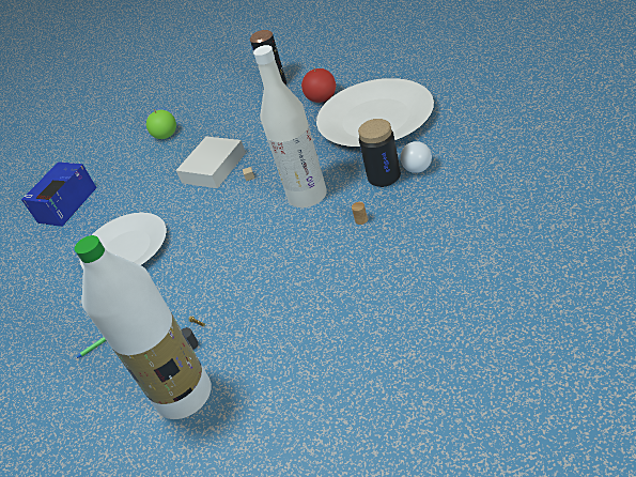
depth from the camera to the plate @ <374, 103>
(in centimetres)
141.3 cm

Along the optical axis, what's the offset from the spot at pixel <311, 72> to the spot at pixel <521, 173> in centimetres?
-28.4 cm

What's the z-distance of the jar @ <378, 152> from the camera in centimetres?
115.2 cm

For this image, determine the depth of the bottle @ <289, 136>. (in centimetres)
111.3 cm

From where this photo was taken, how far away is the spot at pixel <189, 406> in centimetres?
93.3 cm

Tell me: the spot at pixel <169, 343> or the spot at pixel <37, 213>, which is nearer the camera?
the spot at pixel <169, 343>

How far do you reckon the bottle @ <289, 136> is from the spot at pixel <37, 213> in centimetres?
58.8 cm

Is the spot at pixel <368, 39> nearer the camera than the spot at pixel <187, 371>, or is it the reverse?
the spot at pixel <187, 371>

